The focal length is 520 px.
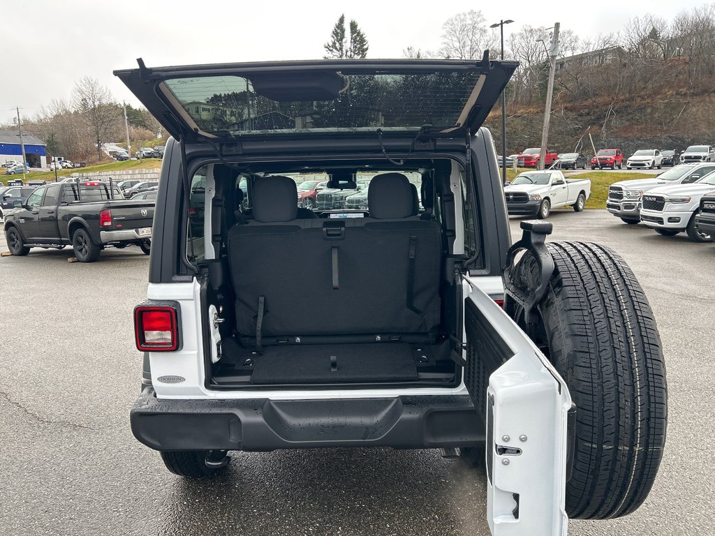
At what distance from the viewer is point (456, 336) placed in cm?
264

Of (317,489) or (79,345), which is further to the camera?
(79,345)

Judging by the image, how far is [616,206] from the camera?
15500 millimetres

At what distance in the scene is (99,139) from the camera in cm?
6969

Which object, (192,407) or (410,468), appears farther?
(410,468)

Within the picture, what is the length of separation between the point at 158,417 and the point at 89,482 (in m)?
1.08

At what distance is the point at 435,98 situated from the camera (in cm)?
224

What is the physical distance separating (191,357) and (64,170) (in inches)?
2883

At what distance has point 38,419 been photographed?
12.8 ft

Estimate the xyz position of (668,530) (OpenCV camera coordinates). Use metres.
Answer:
(1.48, 1.25, 2.48)

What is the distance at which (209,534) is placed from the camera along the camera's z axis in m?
2.52

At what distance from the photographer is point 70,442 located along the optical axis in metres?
3.50

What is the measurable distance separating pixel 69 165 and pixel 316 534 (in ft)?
265

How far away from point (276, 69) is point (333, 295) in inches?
58.7

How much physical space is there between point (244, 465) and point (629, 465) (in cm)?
216

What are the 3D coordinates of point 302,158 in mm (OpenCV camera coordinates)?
(-273, -548, 2594)

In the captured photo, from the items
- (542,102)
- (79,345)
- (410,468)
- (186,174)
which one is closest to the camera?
(186,174)

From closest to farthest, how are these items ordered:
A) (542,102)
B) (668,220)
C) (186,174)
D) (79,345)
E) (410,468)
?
(186,174) < (410,468) < (79,345) < (668,220) < (542,102)

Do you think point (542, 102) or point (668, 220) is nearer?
point (668, 220)

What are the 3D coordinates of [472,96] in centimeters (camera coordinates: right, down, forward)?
(49, -73, 221)

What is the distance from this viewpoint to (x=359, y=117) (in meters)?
2.45

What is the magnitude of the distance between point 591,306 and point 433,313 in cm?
130

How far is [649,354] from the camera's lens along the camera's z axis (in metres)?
1.83
